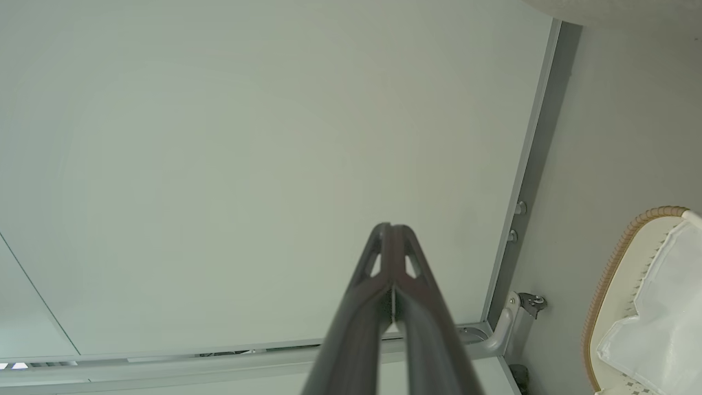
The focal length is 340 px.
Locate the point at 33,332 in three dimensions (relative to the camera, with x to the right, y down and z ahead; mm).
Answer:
(-782, 332, 855)

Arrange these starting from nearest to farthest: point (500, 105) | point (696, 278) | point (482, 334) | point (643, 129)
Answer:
point (696, 278) < point (643, 129) < point (500, 105) < point (482, 334)

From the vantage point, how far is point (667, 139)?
45.1 cm

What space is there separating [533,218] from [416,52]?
0.50 meters

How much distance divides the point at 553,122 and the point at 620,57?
0.20 meters

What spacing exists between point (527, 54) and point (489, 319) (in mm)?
755

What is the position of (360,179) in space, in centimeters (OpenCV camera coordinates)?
(2.3, -3.9, 74.8)

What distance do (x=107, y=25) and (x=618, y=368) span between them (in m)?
0.94

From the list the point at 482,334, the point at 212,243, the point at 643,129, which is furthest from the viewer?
the point at 482,334

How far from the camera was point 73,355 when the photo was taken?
905 millimetres

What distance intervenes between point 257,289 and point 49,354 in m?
0.58

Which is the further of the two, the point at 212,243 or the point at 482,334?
the point at 482,334

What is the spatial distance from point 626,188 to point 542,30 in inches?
12.90

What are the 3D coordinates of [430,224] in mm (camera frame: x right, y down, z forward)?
(194, 67, 812)

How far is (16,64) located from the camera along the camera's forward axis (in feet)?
1.94

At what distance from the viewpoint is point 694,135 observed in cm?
40.8

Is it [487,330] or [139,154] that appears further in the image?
[487,330]

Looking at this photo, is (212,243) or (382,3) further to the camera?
(212,243)

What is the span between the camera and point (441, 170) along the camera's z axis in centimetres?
74.2

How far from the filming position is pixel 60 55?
59.2 cm

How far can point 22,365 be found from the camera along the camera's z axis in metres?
0.89

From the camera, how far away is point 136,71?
615 mm

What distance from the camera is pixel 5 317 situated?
2.710 ft
